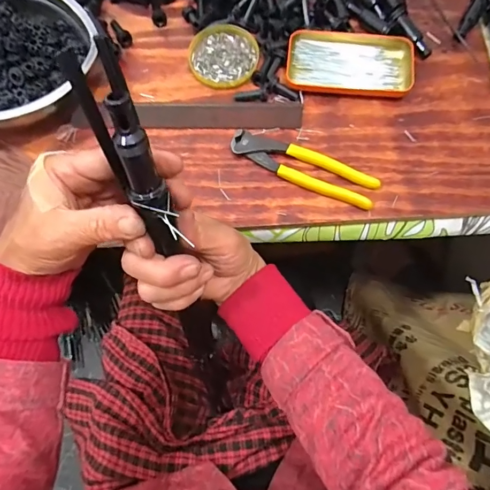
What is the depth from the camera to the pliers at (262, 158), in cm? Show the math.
Edges: (235, 133), (377, 188)
Actual span parallel to the image plane ≈ 16.6 cm
Apparent span = √((377 − 235)² + (188 − 133)²) = 152 px
Focal length ≈ 390 px
Distance = focal length × actual span / apparent span = 390 × 16.6 / 152 = 42.6 cm
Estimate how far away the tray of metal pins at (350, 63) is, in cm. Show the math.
Edges: (287, 58), (415, 68)
Actual span parallel to the image plane ≈ 15.1 cm
Apparent span = √((415 − 287)² + (68 − 58)²) = 128 px
Distance = focal length × actual span / apparent span = 390 × 15.1 / 128 = 46.0 cm
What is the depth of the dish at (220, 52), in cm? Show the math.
Edges: (188, 56), (259, 56)
Actual span parallel to the image plane ≈ 8.6 cm
Apparent span = 259 − 188 = 71 px
Distance = focal length × actual span / apparent span = 390 × 8.6 / 71 = 47.2 cm
